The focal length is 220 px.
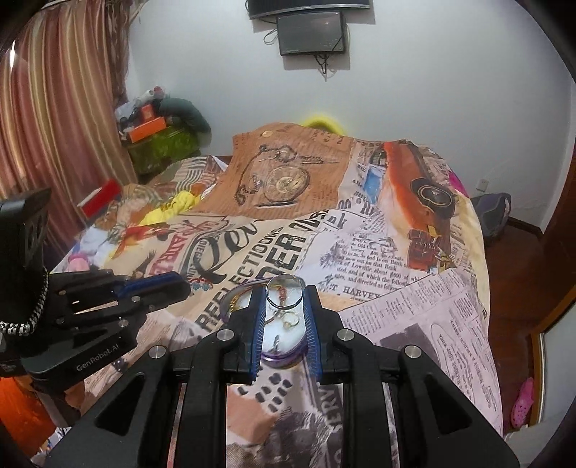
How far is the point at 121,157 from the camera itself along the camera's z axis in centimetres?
141.4

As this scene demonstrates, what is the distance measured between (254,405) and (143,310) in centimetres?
13.1

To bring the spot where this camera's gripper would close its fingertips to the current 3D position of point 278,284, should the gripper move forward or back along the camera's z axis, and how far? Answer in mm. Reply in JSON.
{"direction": "forward", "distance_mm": 129}

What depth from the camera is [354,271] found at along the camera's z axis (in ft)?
0.93

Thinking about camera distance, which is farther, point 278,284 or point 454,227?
point 454,227

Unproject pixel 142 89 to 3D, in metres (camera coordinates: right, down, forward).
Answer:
(-1.327, -1.421, 1.464)

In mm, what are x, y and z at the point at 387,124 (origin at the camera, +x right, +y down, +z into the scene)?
(657, -699, 1131)

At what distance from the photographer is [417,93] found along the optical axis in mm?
910

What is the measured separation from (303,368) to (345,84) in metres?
1.41

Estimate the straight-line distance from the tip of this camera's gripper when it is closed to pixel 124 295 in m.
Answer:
0.12

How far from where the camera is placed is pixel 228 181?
67.1 centimetres

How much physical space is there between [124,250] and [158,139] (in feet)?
4.26

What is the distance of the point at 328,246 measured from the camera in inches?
12.72

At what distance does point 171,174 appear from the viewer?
1.08m

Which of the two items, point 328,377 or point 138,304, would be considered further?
point 138,304

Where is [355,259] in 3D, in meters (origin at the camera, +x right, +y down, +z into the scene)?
(0.104, 0.030, 0.298)

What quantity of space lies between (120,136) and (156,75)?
651 millimetres

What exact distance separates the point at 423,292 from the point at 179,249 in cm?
38.0

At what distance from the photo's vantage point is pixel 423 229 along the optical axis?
1.530 feet

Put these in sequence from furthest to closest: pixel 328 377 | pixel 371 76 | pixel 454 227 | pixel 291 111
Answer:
pixel 291 111 → pixel 371 76 → pixel 454 227 → pixel 328 377

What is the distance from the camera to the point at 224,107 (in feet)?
4.67

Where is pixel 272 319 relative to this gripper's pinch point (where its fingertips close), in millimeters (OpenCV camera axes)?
(-9, 50, 97)

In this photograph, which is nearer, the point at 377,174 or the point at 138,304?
the point at 138,304

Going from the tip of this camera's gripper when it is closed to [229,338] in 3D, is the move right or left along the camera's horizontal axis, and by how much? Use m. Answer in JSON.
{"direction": "left", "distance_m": 0.020}

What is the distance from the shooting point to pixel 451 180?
524mm

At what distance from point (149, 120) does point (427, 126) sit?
182.3cm

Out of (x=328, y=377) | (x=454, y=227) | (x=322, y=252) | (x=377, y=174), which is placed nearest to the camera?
(x=328, y=377)
